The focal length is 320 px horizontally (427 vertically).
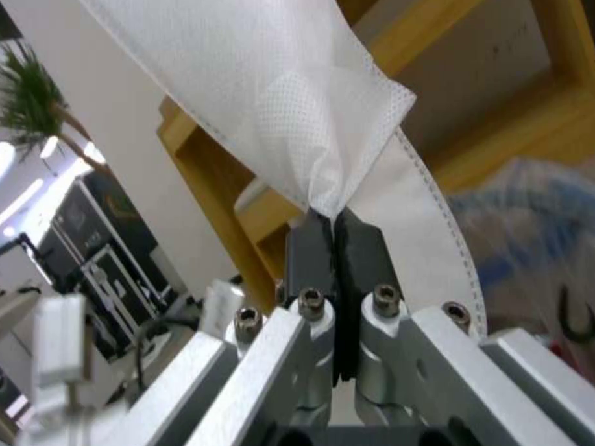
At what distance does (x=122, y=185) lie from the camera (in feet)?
7.311

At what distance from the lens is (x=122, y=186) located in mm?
2233

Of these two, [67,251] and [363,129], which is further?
[67,251]

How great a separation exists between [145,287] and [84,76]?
4.228 ft

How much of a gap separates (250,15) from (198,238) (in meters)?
2.103

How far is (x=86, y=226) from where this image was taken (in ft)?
8.800

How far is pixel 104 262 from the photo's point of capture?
2.540 m

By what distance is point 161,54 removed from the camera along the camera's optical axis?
13.1 cm

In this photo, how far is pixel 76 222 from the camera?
8.925 feet

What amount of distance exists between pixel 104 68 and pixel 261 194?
1.440 m

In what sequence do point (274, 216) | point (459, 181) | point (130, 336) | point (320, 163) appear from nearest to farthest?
1. point (320, 163)
2. point (459, 181)
3. point (274, 216)
4. point (130, 336)

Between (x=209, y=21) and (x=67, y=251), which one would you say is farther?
(x=67, y=251)

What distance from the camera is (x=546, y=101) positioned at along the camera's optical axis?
868 millimetres

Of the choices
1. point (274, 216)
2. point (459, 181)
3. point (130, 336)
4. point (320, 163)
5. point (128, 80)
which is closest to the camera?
point (320, 163)

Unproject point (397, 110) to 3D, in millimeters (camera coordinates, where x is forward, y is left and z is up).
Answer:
(138, -44, 37)

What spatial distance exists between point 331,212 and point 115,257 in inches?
112.82

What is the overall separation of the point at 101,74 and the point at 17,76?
2.367 feet

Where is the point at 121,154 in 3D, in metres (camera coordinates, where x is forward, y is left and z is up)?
(2.133, 1.191, 0.347)

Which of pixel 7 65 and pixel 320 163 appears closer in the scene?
pixel 320 163

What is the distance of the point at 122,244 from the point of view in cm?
260.6

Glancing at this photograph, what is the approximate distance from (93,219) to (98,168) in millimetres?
353

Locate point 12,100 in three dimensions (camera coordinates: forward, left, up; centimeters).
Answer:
(219.5, 197.4, 63.7)

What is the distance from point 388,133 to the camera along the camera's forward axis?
136 millimetres
